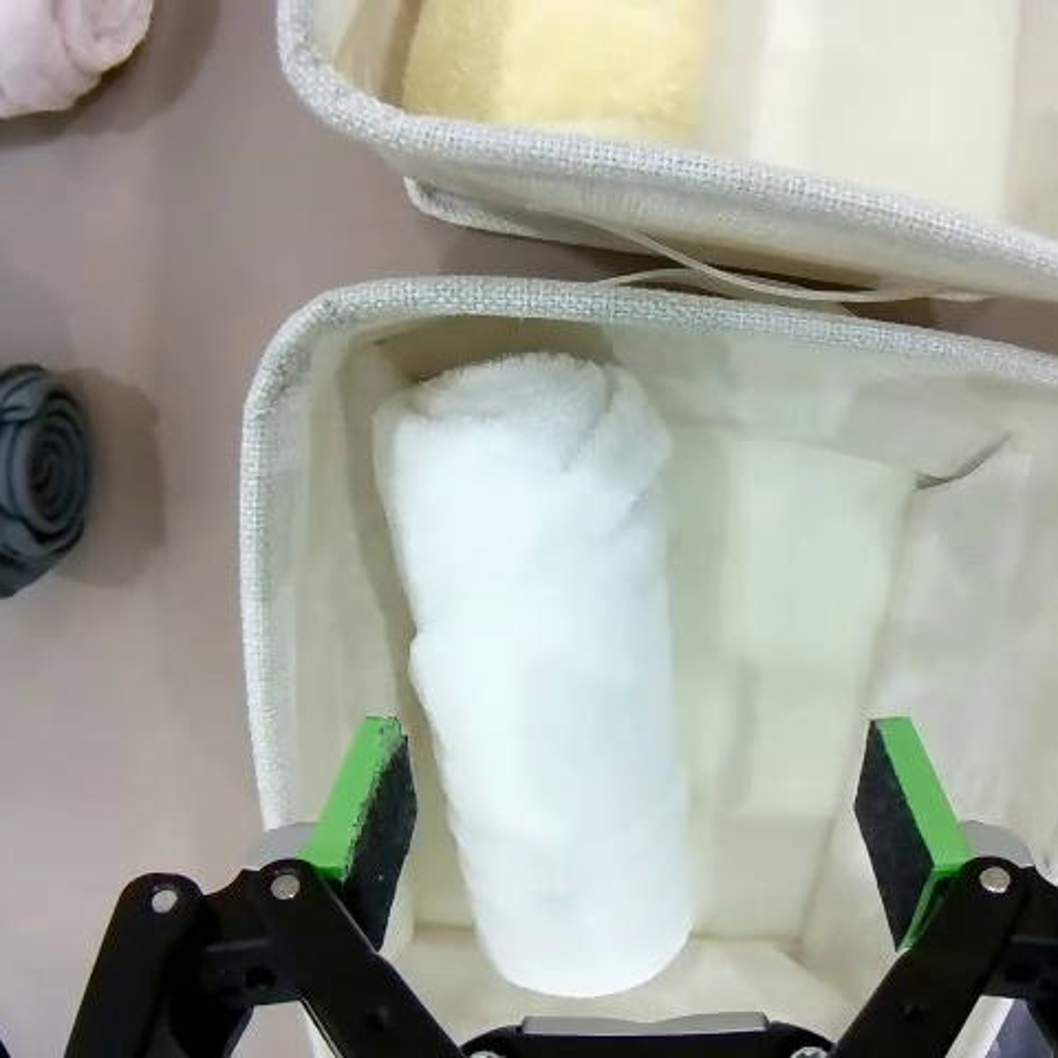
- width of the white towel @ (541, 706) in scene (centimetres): 7.4
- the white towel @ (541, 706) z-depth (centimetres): 21.1
